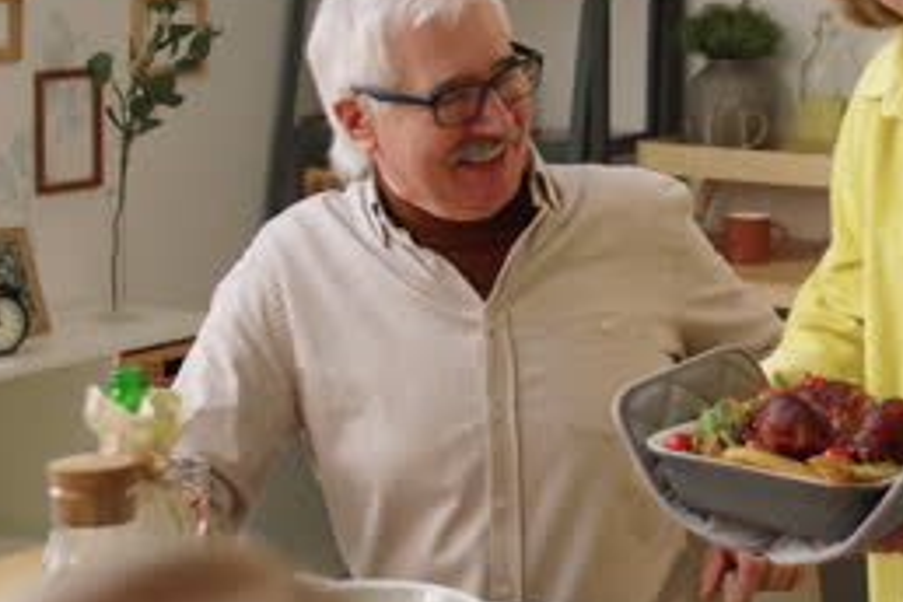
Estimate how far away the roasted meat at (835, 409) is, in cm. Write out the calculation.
Endpoints: (805, 376), (856, 431)
Real size ≈ 7.0 cm
Size in the image = √((856 - 805)² + (431 - 376)²) = 75 px
Focal length ≈ 2190 px
Depth = focal length · real size / size in the image = 2190 · 7.0 / 75 = 204.4 cm
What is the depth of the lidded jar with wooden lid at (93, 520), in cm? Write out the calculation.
Endpoints: (83, 453), (83, 563)
Real size ≈ 9.0 cm
Size in the image = 563 - 453 = 110 px
Depth = focal length · real size / size in the image = 2190 · 9.0 / 110 = 179.2 cm
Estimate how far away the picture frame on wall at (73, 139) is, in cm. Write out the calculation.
Endpoints: (69, 67), (68, 192)
Real size ≈ 23.6 cm
Size in the image = √((69 - 68)² + (192 - 67)²) = 125 px
Depth = focal length · real size / size in the image = 2190 · 23.6 / 125 = 413.5 cm
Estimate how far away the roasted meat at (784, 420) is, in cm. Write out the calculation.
Endpoints: (745, 432), (833, 432)
Real size ≈ 8.0 cm
Size in the image = 833 - 745 = 88 px
Depth = focal length · real size / size in the image = 2190 · 8.0 / 88 = 199.1 cm
